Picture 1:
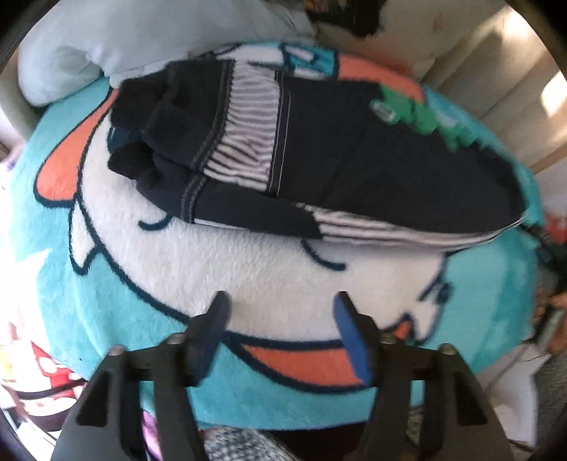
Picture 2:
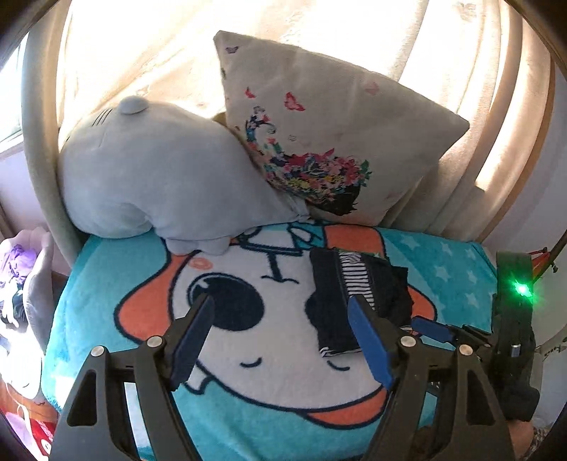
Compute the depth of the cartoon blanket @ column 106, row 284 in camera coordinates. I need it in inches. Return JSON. {"result_in": 9.6}
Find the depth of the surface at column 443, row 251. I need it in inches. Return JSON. {"result_in": 18.3}
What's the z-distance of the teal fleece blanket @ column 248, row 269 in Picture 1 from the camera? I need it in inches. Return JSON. {"result_in": 5.3}
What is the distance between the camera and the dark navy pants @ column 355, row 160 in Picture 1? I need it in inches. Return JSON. {"result_in": 6.0}
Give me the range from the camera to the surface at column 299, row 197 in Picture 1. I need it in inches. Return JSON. {"result_in": 5.5}
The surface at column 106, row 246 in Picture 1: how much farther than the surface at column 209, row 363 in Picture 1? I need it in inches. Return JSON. {"result_in": 1.6}
